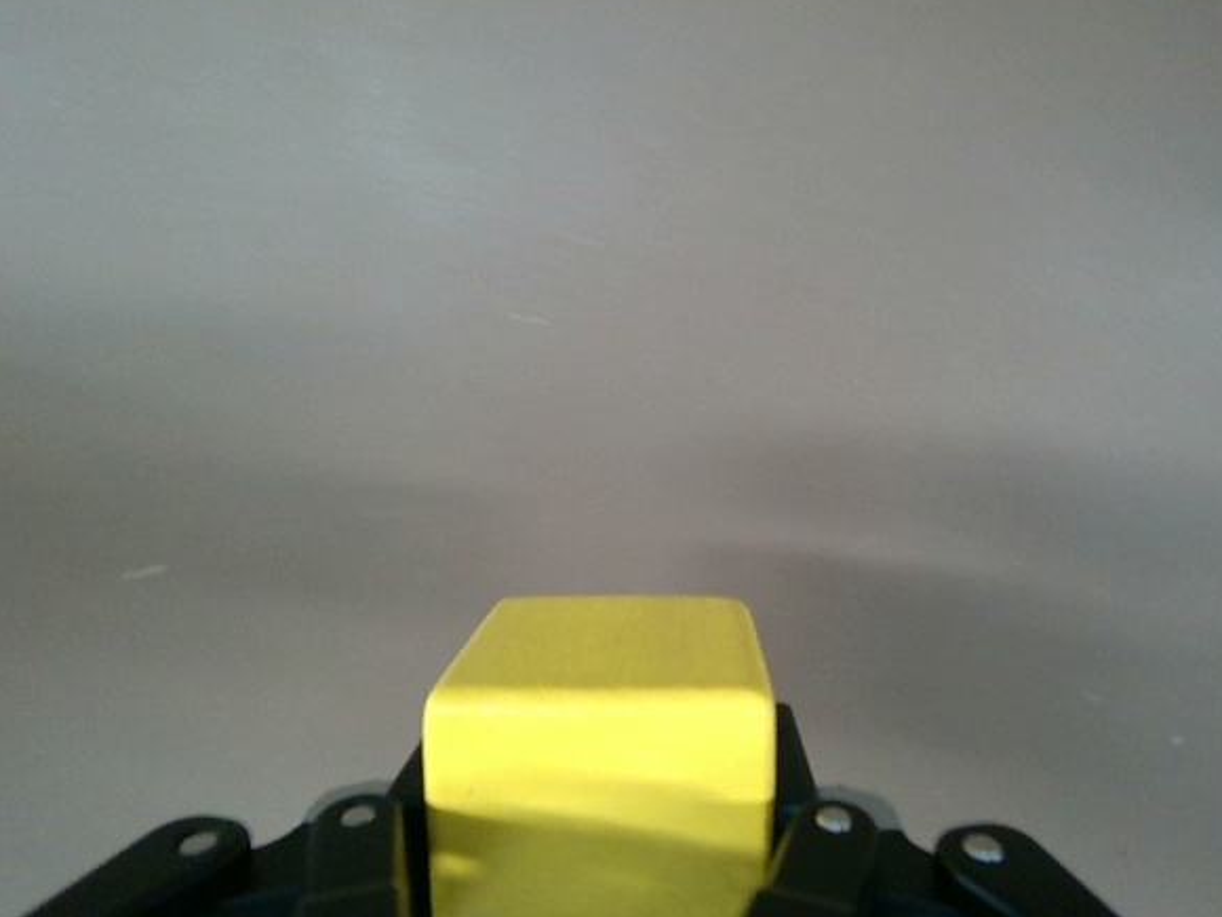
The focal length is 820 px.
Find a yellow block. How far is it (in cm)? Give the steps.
Pixel: (599, 730)
Opposite edges: (426, 774), (774, 774)
Span in pixels = 774 - 426 = 348 px
Actual span ≈ 5.3 cm
Depth = focal length × actual span / span in pixels = 820 × 5.3 / 348 = 12.5 cm
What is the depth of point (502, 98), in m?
0.288
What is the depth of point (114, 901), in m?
0.097
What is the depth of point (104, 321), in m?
0.315
